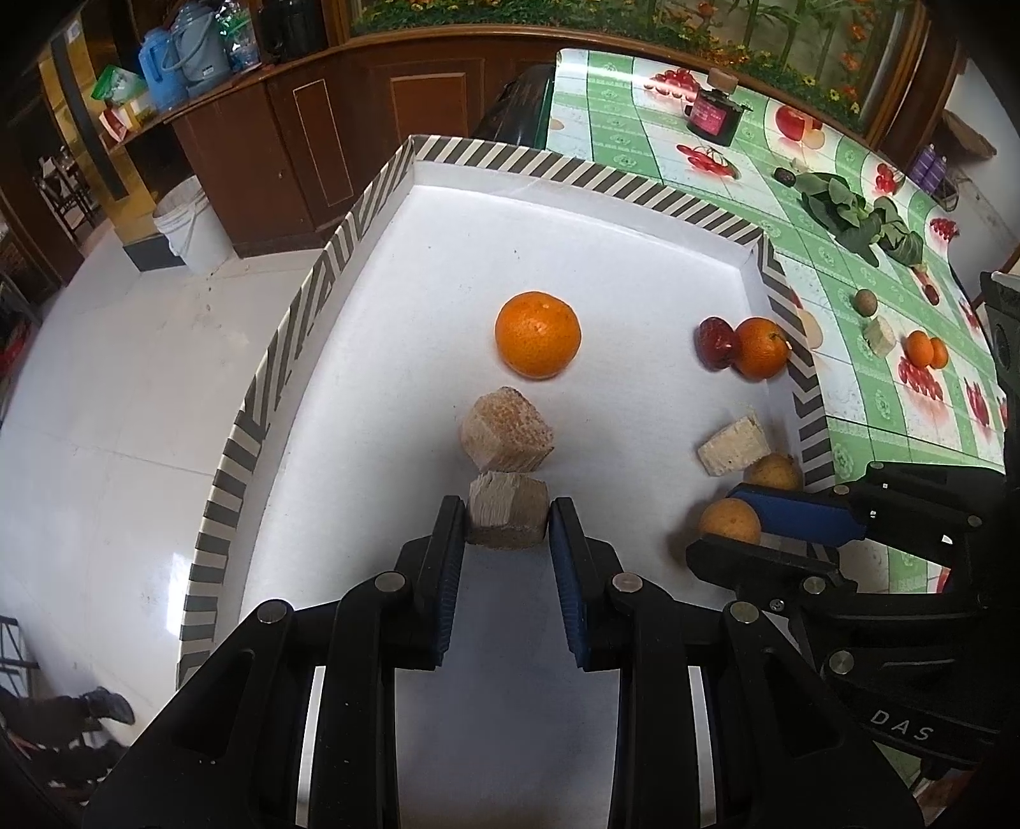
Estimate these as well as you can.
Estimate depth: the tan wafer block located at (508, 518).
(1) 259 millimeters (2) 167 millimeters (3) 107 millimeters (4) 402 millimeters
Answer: (3)
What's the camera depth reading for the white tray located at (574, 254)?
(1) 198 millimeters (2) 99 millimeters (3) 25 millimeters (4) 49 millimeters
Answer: (1)
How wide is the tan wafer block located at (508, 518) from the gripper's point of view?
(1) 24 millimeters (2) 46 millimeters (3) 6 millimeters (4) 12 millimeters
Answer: (1)
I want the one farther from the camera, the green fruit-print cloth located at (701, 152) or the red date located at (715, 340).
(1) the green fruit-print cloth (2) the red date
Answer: (1)
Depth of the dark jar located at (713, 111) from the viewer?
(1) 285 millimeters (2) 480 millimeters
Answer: (1)
